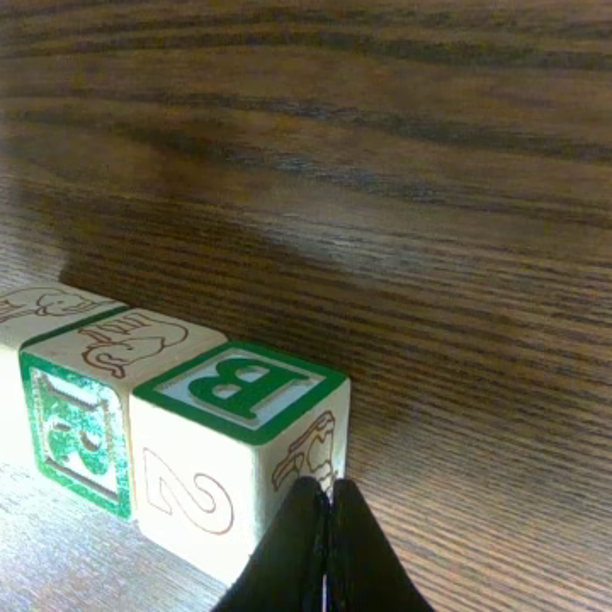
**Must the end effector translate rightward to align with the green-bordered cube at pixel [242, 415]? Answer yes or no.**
No.

